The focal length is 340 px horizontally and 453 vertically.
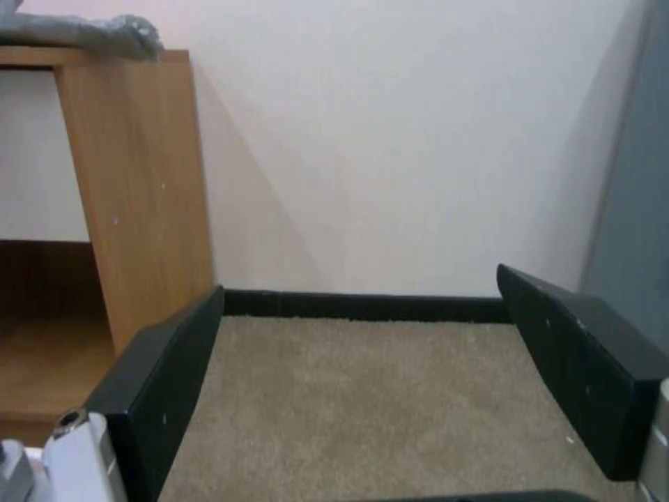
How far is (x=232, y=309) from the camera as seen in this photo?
2.654ft

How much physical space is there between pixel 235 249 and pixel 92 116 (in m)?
0.395

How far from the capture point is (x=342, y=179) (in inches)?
28.41

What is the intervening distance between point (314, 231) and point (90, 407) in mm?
684

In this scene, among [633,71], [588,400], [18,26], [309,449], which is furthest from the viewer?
[633,71]

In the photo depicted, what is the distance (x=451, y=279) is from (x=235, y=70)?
572 mm

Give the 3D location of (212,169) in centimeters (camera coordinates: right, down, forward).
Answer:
(-25.9, -13.2, 71.6)

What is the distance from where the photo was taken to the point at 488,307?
31.12 inches

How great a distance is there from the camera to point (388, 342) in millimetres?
757

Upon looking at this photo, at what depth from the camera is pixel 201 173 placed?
27.77 inches

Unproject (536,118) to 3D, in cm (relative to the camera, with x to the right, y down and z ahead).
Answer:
(40.6, -20.3, 67.9)

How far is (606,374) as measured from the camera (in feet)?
0.249

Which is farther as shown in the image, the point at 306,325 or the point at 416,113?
the point at 306,325

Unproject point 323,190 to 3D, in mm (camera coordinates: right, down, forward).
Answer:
(-25, -99, 729)

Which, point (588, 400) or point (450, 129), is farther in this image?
point (450, 129)

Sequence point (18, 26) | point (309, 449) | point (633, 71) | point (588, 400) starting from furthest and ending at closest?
point (633, 71), point (309, 449), point (18, 26), point (588, 400)

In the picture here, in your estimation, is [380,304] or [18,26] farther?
[380,304]

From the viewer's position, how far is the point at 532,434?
59.0 cm

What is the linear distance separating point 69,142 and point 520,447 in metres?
0.728

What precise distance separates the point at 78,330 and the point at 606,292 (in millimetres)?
1060

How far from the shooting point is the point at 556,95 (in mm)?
666

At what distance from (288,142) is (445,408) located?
19.54 inches

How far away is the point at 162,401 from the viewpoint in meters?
0.086
